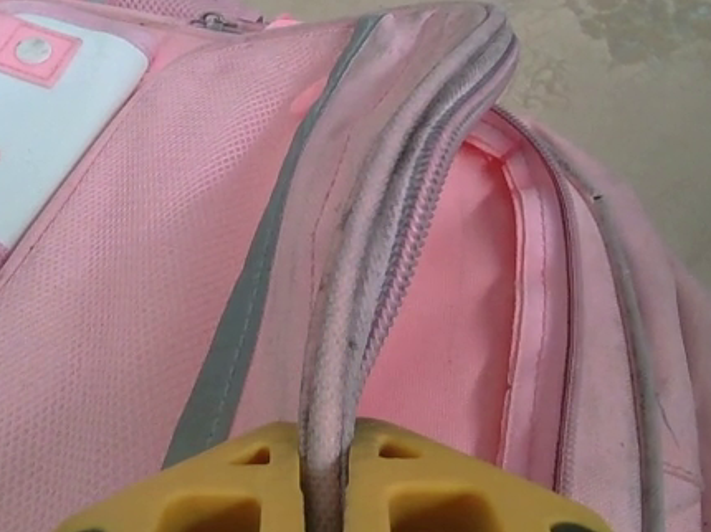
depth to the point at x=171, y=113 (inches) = 9.2
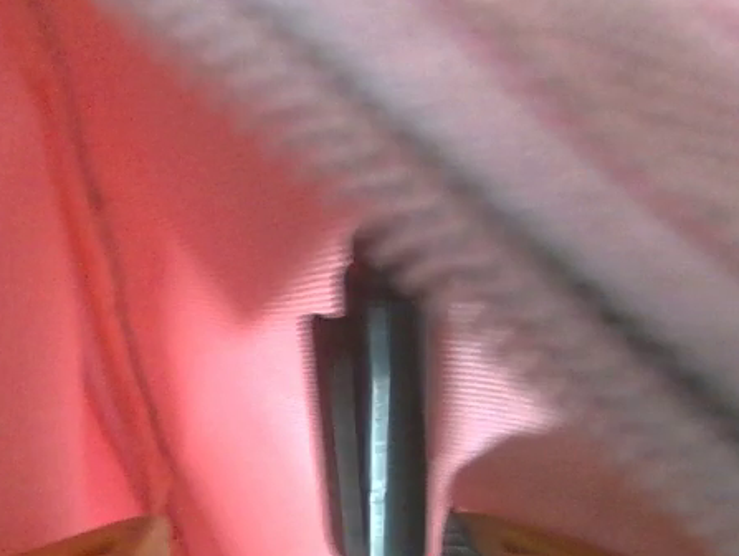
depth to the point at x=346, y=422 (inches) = 3.3
